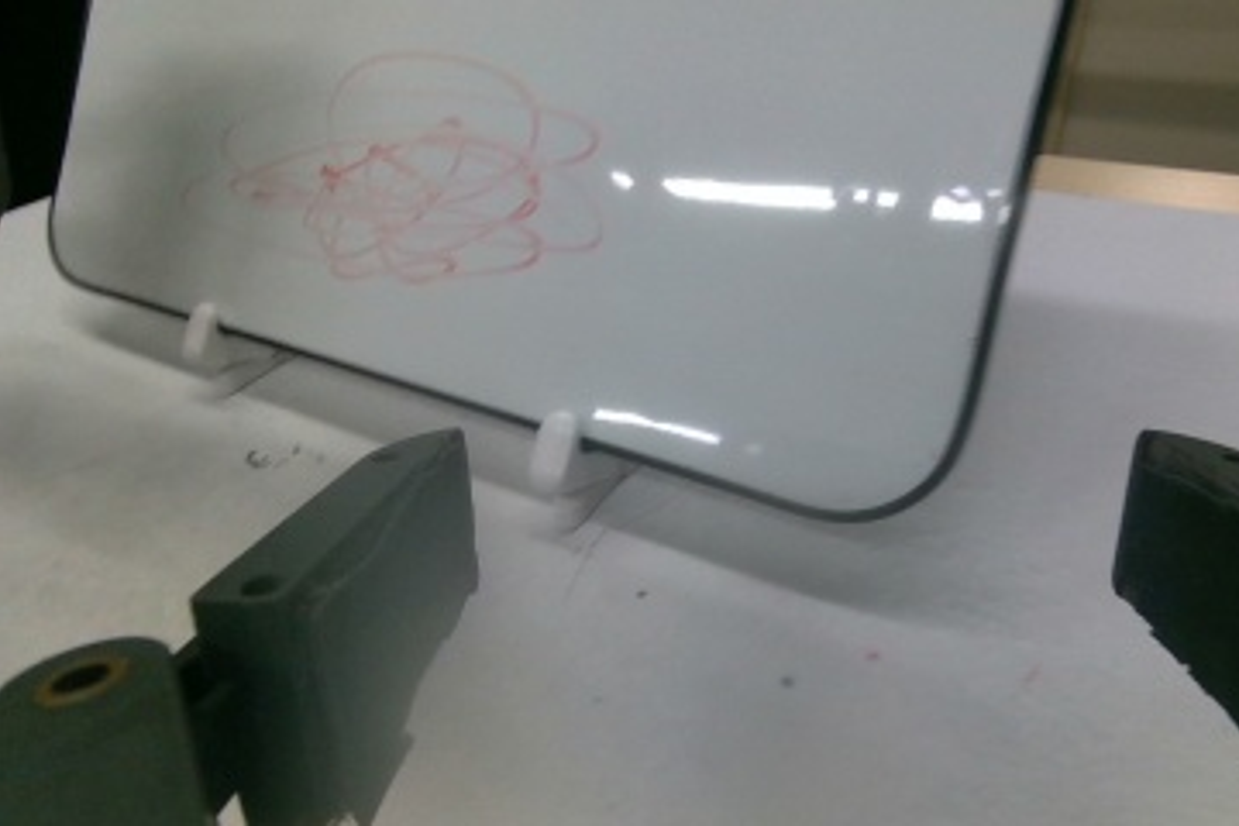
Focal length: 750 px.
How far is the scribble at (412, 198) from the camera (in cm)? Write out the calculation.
Physical span ≈ 7.6 cm
Edges: (407, 57), (415, 280)
Apparent span = √((415 - 407)² + (280 - 57)²) = 223 px
Distance from the camera = focal length · physical span / apparent span = 750 · 7.6 / 223 = 25.6 cm
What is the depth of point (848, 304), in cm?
18.4
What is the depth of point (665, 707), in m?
0.177
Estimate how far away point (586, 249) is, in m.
0.215
